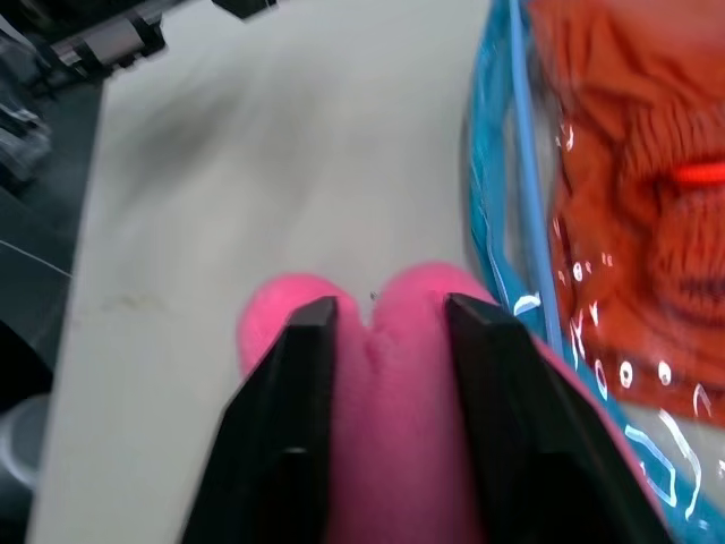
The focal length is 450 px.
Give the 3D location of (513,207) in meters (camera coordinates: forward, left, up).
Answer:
(0.157, -0.055, 0.022)

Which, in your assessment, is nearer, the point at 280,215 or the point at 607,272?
the point at 607,272

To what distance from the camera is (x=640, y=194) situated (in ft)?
0.44

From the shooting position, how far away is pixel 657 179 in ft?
0.43

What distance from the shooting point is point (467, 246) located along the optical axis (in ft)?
0.54

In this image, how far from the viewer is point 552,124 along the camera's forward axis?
16.3cm

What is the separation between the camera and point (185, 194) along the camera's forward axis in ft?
0.77

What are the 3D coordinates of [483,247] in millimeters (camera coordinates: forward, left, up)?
(148, -41, 8)

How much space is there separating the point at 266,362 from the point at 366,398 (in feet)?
0.07

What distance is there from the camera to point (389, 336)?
0.09 meters

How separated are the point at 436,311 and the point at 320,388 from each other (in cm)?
4.3

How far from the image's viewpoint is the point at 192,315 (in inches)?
7.30

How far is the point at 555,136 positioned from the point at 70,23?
0.577 feet

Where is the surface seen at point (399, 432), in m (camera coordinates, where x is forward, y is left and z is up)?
(0.077, -0.007, -0.028)

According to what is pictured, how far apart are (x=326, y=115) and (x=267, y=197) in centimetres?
6.1

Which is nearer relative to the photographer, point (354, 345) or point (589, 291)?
point (354, 345)

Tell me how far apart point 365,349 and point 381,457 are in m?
0.02

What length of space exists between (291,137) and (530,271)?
151mm

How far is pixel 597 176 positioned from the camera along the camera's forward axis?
0.472 ft

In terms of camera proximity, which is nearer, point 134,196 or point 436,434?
point 436,434

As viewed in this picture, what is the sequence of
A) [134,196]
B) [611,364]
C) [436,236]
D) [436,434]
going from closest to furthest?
[436,434] → [611,364] → [436,236] → [134,196]

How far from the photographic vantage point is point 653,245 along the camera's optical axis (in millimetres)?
127

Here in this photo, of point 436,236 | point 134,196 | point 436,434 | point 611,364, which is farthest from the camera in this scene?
point 134,196
